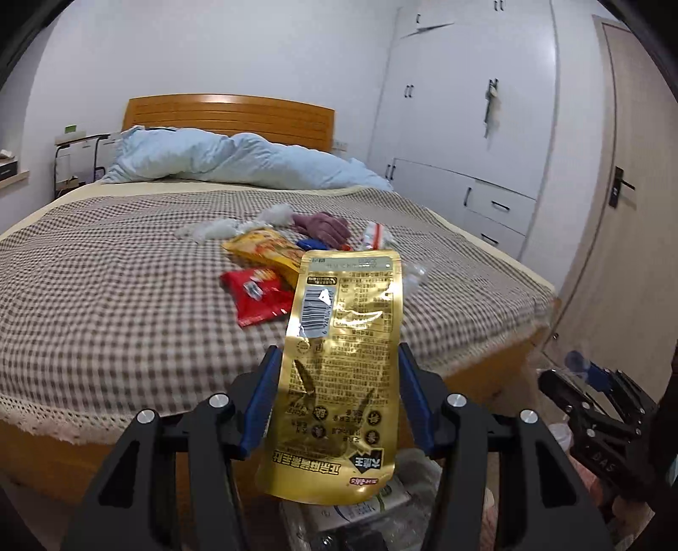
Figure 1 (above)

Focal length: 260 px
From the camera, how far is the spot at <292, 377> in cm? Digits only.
11.3
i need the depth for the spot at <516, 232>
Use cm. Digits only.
112.2
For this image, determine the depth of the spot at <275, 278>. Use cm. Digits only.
26.8
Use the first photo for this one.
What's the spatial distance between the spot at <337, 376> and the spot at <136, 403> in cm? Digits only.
17.4
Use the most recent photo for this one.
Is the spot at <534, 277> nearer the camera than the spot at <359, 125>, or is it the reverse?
spot at <534, 277>
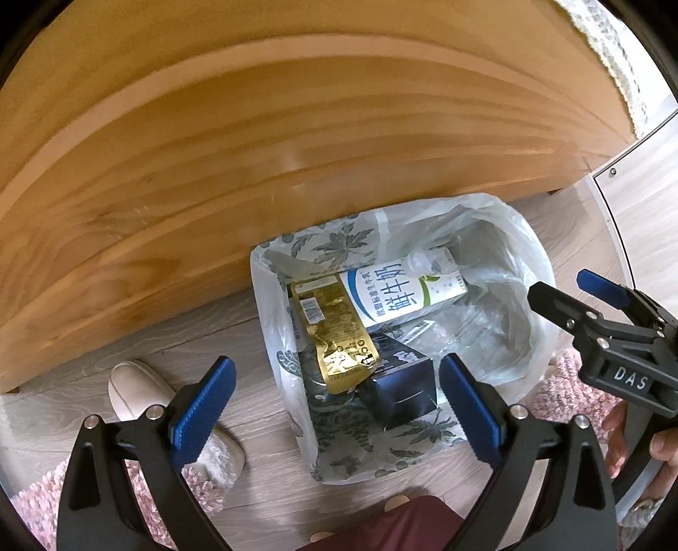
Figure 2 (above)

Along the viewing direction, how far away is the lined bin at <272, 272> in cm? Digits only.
19.3
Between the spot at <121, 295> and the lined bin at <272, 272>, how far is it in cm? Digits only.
13.1
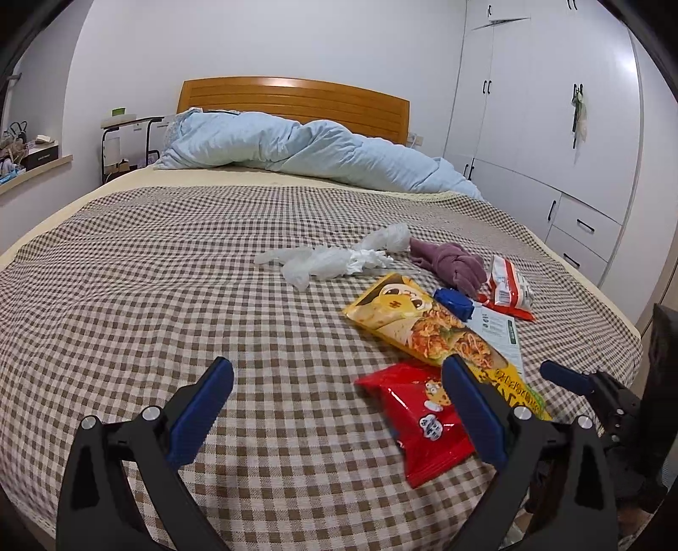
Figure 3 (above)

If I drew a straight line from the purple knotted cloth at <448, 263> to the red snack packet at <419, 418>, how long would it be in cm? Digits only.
25.4
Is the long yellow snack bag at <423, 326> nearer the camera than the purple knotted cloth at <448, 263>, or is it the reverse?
long yellow snack bag
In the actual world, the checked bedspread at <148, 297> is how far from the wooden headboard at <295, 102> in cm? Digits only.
186.1
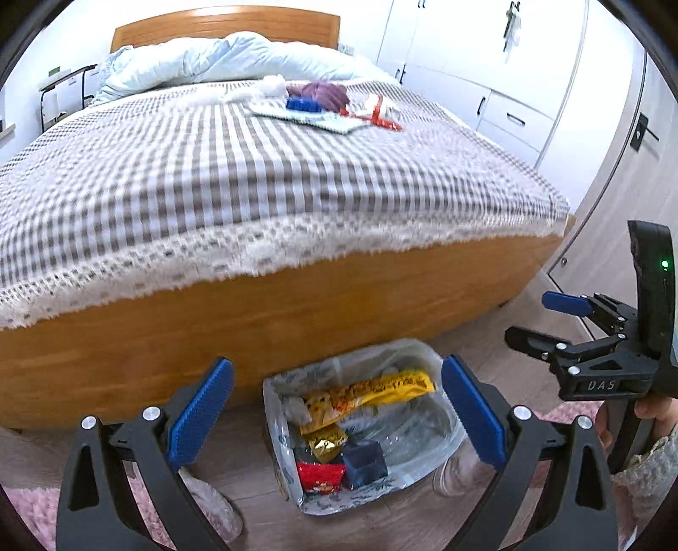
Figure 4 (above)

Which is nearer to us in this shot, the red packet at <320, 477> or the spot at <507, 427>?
spot at <507, 427>
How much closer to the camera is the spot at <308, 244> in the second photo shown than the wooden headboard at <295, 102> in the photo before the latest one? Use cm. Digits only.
131.1
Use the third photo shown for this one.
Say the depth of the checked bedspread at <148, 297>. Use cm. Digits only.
21.5
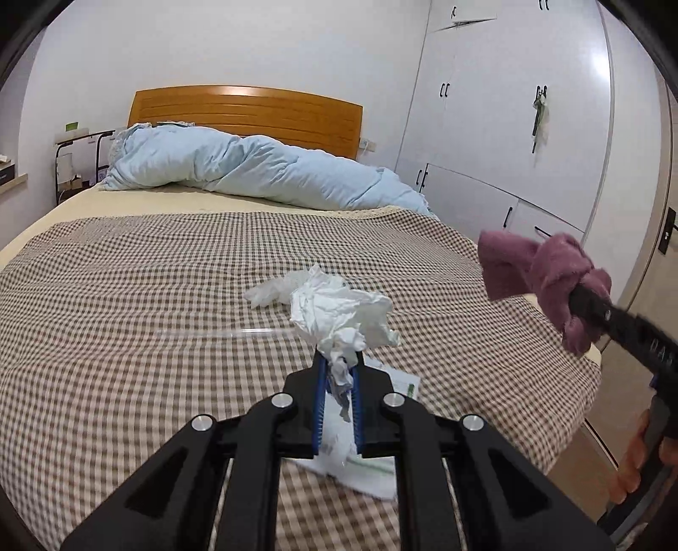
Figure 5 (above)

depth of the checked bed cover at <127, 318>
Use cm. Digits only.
27.0
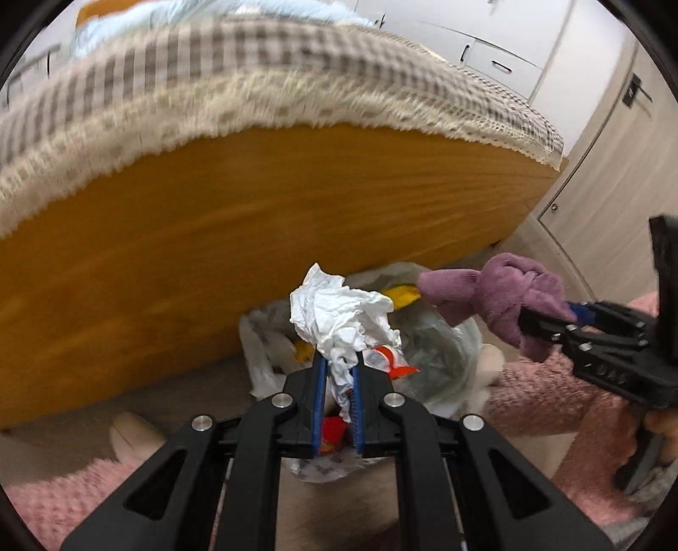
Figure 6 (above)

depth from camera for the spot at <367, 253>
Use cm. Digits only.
32.3
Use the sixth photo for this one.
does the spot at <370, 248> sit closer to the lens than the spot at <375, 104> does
No.
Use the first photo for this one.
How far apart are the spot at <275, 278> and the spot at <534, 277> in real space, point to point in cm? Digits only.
73.4
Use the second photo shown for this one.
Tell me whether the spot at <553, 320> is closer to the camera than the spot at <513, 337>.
Yes.
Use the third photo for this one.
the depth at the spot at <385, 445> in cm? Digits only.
14.3
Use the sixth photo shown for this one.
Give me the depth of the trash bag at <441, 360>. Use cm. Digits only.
34.2
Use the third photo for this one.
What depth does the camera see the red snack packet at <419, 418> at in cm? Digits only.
14.1
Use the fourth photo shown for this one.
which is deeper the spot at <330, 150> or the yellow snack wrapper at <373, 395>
yellow snack wrapper at <373, 395>
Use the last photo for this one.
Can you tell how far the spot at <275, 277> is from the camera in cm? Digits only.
26.3
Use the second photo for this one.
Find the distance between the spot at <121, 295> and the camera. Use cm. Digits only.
15.7
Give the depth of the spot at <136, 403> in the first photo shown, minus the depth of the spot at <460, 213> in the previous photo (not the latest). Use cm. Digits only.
-135.3
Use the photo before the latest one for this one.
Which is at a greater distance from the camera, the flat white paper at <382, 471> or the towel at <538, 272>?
flat white paper
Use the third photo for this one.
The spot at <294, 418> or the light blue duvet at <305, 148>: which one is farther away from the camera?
light blue duvet at <305, 148>
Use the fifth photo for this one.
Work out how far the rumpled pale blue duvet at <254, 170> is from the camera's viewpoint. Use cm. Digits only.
78.2
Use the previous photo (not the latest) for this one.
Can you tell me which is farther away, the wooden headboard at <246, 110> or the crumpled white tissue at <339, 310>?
wooden headboard
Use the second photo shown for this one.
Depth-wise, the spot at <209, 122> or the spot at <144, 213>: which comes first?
spot at <209, 122>
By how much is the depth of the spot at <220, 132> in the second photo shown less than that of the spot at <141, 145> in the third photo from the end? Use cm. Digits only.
8.6
